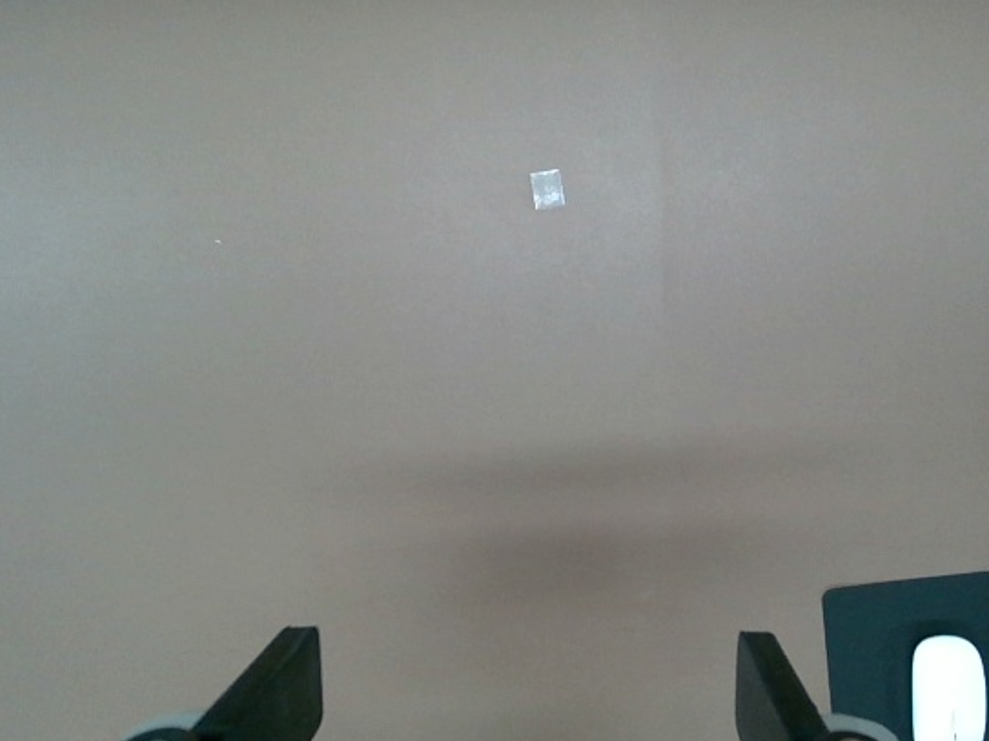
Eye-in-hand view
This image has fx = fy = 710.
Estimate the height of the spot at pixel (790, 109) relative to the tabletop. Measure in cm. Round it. 0 cm
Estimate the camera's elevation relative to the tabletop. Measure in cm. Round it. 58 cm
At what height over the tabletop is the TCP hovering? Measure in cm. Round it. 43 cm
